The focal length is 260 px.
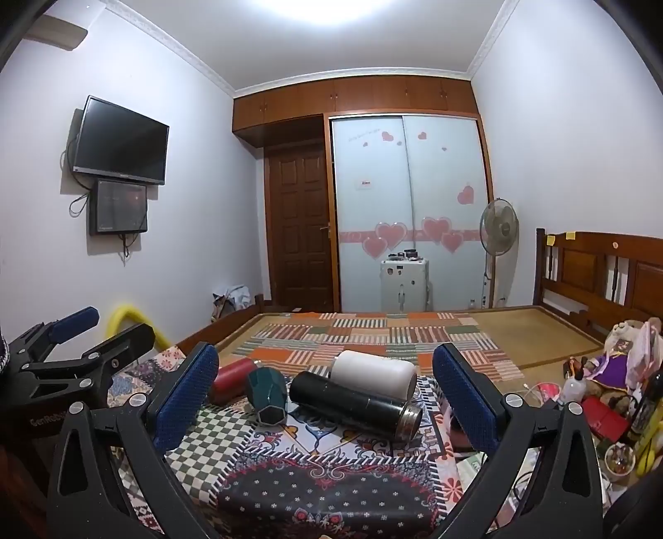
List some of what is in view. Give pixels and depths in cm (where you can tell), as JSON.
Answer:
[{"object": "red cup", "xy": [232, 377], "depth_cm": 42.9}, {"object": "wooden headboard", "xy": [600, 270]}]

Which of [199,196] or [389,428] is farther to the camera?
[199,196]

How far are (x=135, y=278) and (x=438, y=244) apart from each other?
2.394 metres

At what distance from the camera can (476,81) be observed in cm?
165.3

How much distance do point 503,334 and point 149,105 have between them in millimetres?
2536

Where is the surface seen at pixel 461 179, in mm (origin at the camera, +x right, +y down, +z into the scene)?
(1278, -889, 2022)

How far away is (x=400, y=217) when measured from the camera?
2.213 meters

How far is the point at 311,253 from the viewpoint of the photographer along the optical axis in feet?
9.931

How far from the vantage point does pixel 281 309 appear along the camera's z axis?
2.997 m

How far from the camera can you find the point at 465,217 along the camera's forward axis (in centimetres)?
207.3

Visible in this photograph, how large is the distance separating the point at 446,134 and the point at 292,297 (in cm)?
254.7

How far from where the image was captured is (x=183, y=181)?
1.681 metres

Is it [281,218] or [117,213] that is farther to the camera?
[281,218]

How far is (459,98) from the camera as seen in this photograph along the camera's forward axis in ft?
6.070

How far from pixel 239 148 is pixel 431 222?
2188mm

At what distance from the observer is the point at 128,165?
104.9 centimetres

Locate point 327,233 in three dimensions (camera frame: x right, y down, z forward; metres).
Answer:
(0.046, -0.478, 2.950)

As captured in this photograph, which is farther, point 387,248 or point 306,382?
point 387,248
